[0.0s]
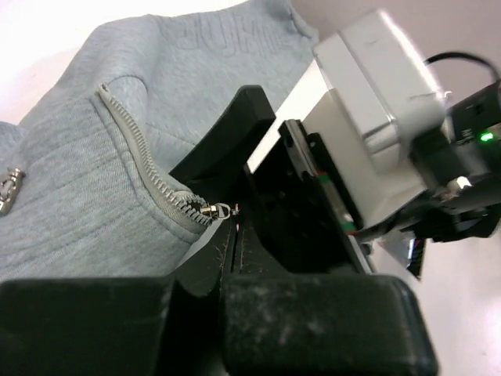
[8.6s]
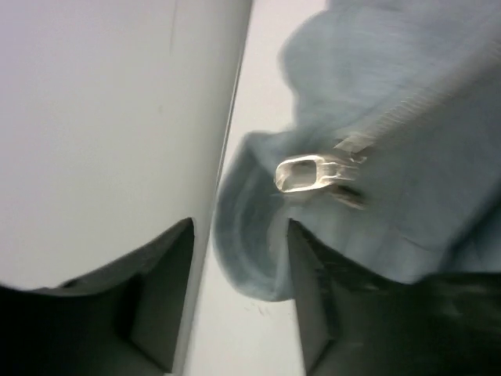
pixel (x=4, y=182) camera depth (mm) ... 532
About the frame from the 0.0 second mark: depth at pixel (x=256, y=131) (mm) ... 147
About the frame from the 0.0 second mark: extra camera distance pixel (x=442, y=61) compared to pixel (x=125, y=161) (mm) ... 485
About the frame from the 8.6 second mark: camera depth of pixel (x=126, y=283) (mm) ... 74
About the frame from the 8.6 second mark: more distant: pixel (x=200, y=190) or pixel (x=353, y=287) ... pixel (x=200, y=190)
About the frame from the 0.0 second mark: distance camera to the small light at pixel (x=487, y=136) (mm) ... 143
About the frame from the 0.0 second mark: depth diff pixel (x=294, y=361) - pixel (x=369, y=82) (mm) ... -73
